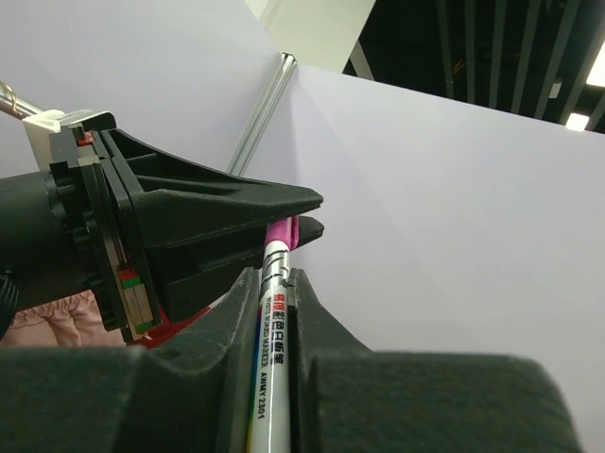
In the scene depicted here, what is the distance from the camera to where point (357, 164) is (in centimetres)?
85.6

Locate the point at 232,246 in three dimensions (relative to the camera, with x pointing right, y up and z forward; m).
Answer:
(-0.030, -0.009, 0.172)

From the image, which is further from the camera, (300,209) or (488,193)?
(488,193)

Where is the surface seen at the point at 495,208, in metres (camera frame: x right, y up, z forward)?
(0.346, 0.033, 0.733)

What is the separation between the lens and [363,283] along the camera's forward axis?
2.609ft

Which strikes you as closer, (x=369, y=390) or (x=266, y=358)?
(x=369, y=390)

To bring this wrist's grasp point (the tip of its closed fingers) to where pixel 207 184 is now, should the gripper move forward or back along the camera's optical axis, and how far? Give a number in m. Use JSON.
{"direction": "forward", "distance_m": 0.035}

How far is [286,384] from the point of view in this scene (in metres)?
0.09

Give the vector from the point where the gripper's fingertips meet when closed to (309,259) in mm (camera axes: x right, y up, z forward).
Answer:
(24, -49, 698)

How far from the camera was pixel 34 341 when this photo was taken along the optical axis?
14.47 inches

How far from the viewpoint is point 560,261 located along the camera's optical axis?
2.225 feet

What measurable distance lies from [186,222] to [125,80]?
65.7 centimetres

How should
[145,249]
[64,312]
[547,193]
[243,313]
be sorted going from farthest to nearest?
[547,193] → [64,312] → [145,249] → [243,313]

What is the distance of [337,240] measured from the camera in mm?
835

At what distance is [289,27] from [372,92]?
0.71 meters

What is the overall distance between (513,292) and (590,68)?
85.27 inches

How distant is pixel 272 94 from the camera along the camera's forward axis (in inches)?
36.73

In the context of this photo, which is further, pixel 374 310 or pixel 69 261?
pixel 374 310

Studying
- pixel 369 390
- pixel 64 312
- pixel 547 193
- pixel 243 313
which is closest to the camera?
pixel 369 390

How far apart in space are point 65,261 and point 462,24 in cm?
295.4

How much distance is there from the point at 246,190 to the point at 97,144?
0.249ft

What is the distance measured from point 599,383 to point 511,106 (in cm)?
272.3

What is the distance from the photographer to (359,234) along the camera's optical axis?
82.1cm

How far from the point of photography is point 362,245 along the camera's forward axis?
2.669 feet

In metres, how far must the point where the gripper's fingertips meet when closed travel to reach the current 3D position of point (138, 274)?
0.05

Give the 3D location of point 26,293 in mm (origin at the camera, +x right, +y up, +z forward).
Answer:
(-107, -26, 153)

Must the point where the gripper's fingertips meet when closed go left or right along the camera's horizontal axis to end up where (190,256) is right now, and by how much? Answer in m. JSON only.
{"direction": "left", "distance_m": 0.036}
